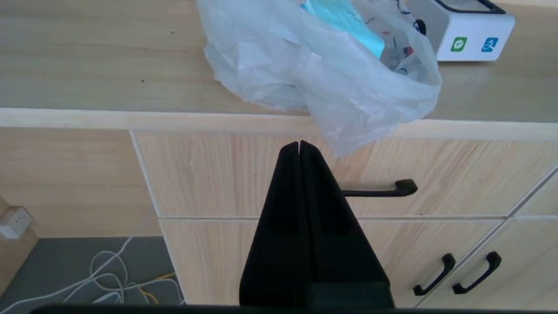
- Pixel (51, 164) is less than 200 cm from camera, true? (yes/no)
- yes
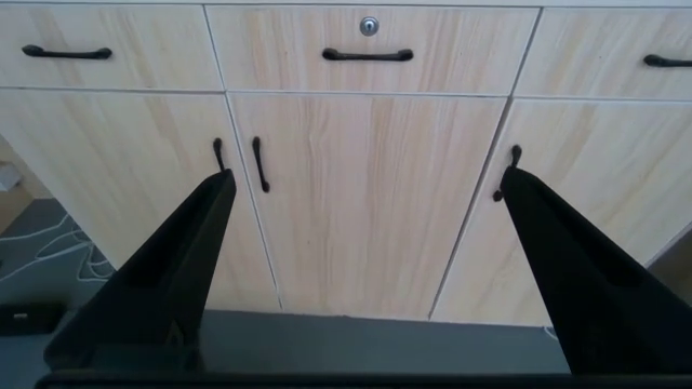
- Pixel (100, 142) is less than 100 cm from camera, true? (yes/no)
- yes
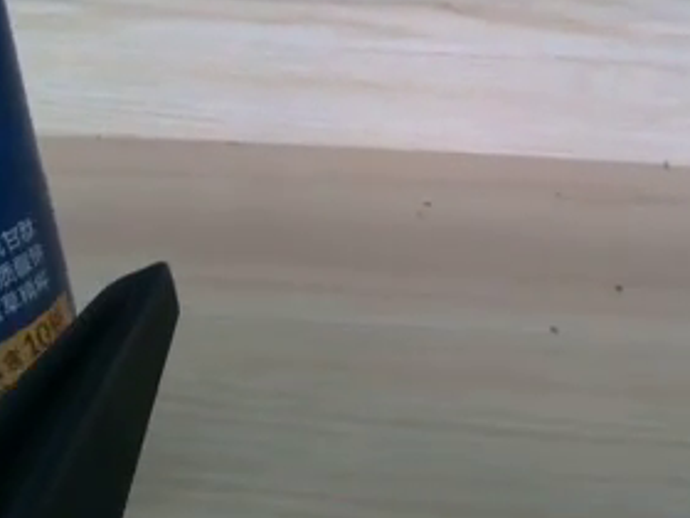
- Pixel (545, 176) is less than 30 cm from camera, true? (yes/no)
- no
